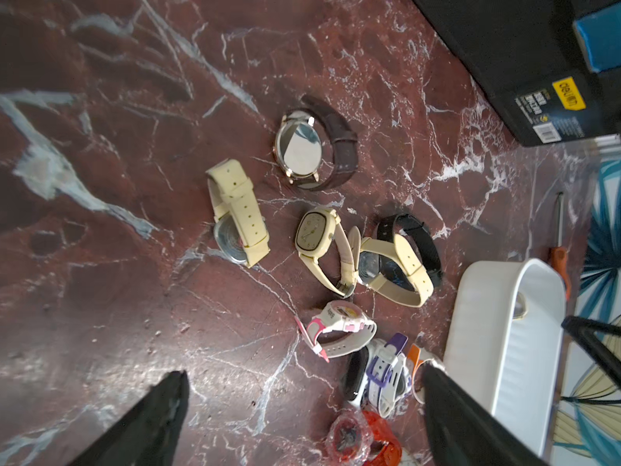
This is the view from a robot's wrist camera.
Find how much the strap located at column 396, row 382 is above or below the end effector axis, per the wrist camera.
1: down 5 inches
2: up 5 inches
1
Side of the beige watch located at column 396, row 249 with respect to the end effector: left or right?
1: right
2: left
1
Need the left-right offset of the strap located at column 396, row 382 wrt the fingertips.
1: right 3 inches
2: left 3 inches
1
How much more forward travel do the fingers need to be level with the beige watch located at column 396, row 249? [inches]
4 inches.
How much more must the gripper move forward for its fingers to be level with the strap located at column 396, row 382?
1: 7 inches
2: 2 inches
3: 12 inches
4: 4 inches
4
